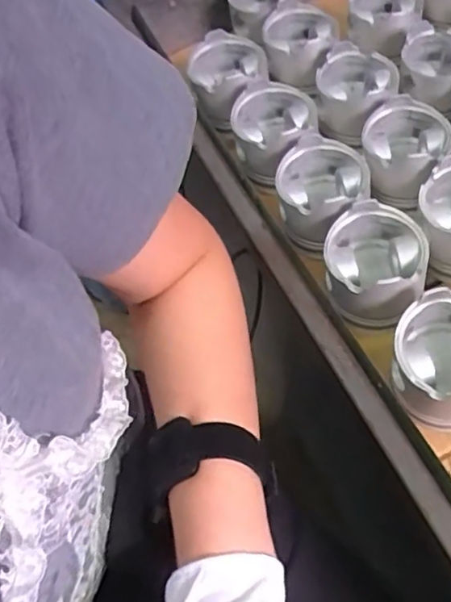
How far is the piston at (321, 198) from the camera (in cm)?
60.2
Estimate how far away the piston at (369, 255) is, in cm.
55.0
